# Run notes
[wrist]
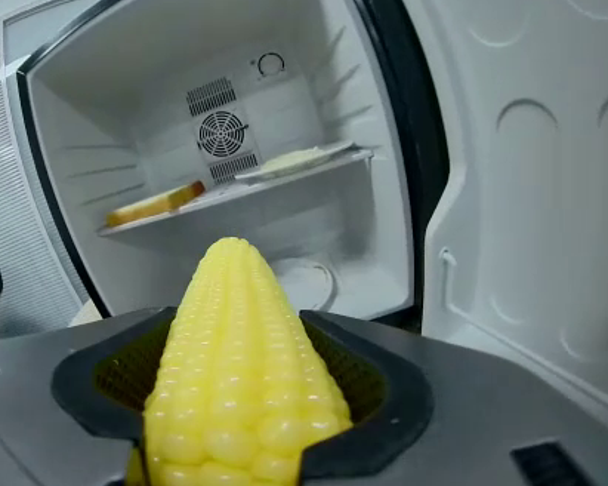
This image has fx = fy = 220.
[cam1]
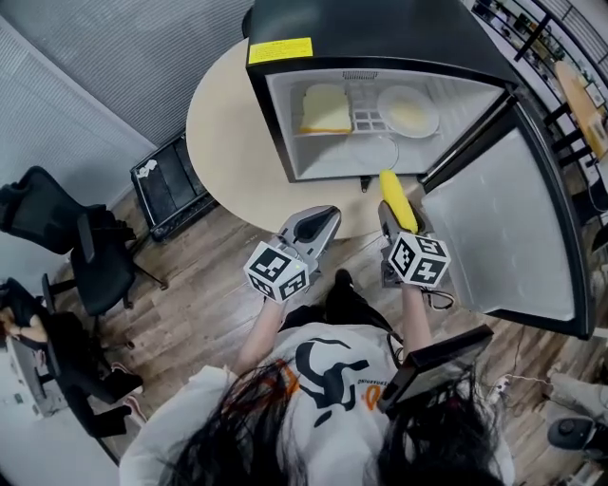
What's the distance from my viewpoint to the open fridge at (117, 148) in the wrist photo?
around 10.2 inches
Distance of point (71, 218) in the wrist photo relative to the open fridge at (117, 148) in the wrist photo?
around 6.4 inches
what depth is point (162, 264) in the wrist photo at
around 13.6 inches
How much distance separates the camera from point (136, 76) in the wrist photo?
around 8.5 inches
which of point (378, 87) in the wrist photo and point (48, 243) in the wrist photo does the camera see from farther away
point (48, 243) in the wrist photo
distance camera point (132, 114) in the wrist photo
around 11.0 inches
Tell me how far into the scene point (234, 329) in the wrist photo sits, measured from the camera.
around 2.9 inches
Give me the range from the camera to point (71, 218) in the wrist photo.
around 6.7 inches
